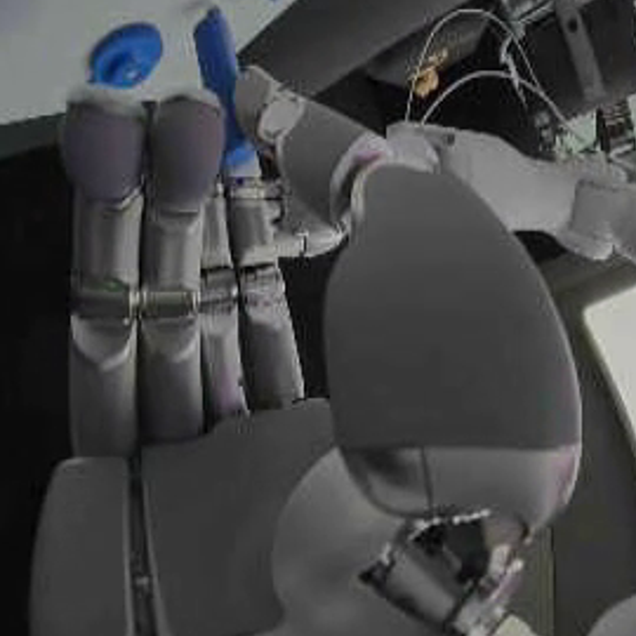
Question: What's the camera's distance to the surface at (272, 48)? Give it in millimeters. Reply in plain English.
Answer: The surface at (272, 48) is at a depth of 346 mm.

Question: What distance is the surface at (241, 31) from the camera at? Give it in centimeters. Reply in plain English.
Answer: The surface at (241, 31) lies at roughly 26.1 cm from the camera.

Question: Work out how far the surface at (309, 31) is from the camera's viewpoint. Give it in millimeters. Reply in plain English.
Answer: The distance between the lens and the surface at (309, 31) is 345 mm.

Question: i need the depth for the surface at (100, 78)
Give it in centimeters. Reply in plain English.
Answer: The surface at (100, 78) appears at a camera distance of 17.6 cm.

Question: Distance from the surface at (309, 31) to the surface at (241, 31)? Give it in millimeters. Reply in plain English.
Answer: From the surface at (241, 31) to the surface at (309, 31) it is 129 mm.

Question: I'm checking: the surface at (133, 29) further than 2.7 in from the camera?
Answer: yes

